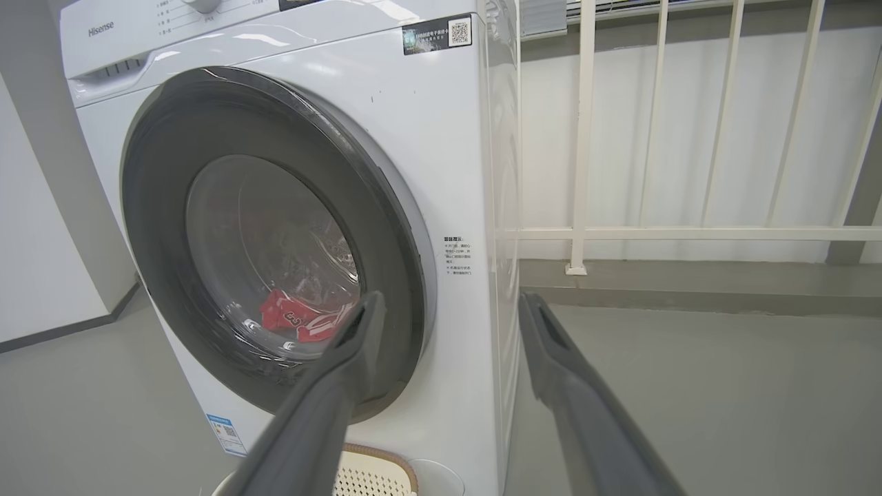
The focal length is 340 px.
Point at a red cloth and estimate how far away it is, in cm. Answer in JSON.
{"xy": [286, 311], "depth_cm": 57.5}
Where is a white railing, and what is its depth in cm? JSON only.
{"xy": [770, 233], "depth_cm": 105.5}
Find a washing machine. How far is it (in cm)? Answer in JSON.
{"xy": [298, 125], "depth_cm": 32.4}
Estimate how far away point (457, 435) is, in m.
0.494
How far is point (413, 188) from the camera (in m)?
0.367
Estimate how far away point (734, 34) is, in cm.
89.8
